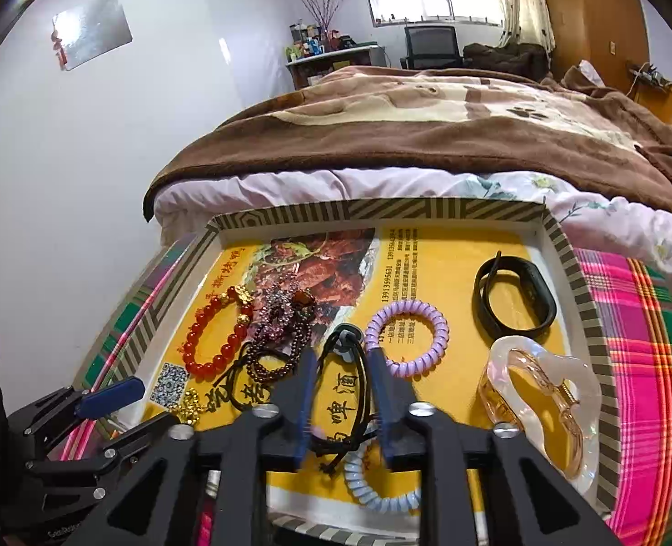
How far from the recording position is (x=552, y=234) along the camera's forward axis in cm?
16.9

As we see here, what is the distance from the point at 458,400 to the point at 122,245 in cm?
141.5

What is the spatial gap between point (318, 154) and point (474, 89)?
0.77m

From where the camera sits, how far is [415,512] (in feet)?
0.31

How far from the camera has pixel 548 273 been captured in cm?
17.2

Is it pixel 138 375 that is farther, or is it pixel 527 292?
pixel 138 375

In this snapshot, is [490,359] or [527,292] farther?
[527,292]

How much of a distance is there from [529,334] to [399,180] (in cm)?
32.1

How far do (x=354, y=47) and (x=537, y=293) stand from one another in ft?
8.35

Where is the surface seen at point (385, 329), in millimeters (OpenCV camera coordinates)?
(32, 36, 176)

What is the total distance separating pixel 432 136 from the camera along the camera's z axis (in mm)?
498

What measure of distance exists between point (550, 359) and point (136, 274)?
148.3cm

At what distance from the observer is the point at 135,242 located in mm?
1097

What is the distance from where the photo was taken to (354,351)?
160mm

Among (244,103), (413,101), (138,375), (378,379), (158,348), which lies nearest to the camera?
(378,379)

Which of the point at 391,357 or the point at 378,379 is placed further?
the point at 391,357

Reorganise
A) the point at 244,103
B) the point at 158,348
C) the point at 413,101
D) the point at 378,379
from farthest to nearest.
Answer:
the point at 244,103
the point at 413,101
the point at 158,348
the point at 378,379

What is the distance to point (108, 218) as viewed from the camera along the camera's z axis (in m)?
0.94

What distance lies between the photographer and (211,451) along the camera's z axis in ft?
0.21

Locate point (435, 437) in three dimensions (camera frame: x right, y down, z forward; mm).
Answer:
(27, 44, 63)

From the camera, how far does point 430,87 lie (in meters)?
0.75

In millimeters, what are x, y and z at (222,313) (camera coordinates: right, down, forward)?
(-96, 33, 220)

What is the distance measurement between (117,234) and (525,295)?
1.43 metres
